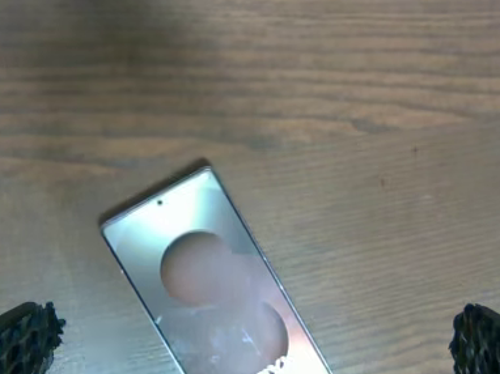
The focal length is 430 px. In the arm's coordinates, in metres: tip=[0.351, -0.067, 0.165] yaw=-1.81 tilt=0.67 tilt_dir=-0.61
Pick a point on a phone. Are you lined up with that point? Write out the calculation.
Phone: at (220, 289)
Going straight down, the gripper lands at: (176, 279)
Offset right in the image ≈ 0.027 m
Offset up in the image ≈ -0.006 m
Image right, in the arm's axes = (cos(yaw), sin(yaw)) = (cos(-1.81), sin(-1.81)) = (-0.237, -0.972)
Image up, in the arm's axes = (-sin(yaw), cos(yaw)) = (0.972, -0.237)
Move = offset right × image right + offset up × image up = 0.027 × (-0.237, -0.972) + (-0.006) × (0.972, -0.237) = (-0.012, -0.025) m
Goal = tip + move = (0.351, -0.067) + (-0.012, -0.025) = (0.339, -0.092) m
Distance to move = √((-0.012)² + (-0.025)²) = 0.028 m
Lined up (within 0.02 m)? 0.028 ≥ 0.02, so no
